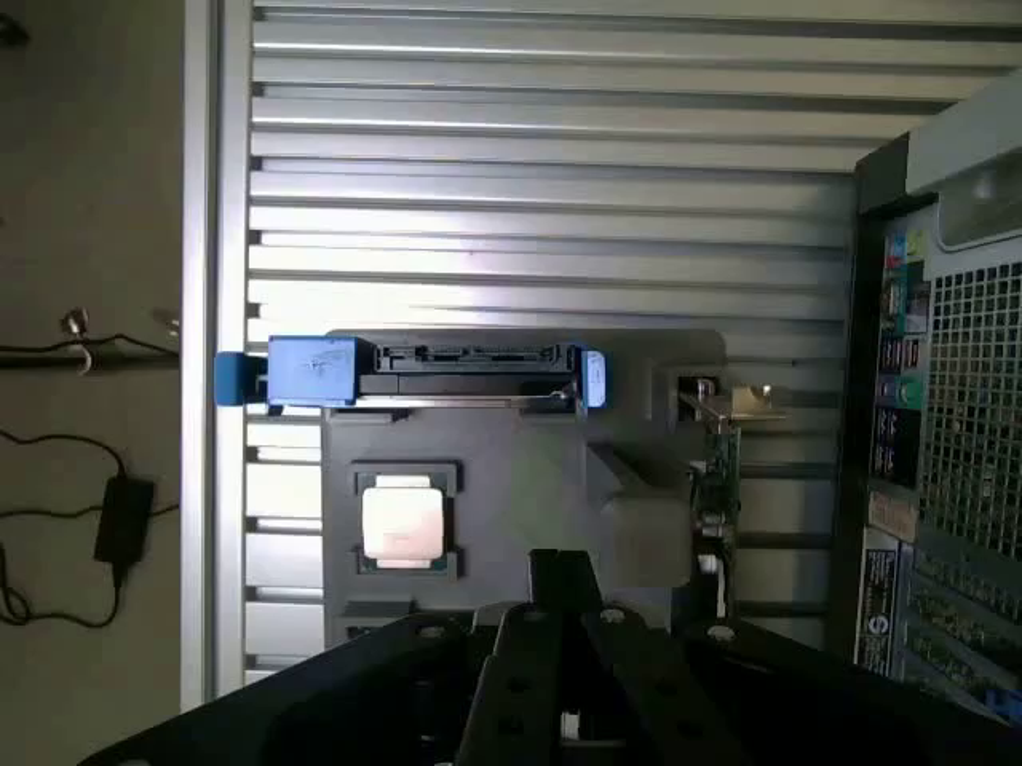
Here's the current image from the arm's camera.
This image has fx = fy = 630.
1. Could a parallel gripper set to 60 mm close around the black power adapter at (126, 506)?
no
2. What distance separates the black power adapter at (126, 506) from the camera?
~1207 mm
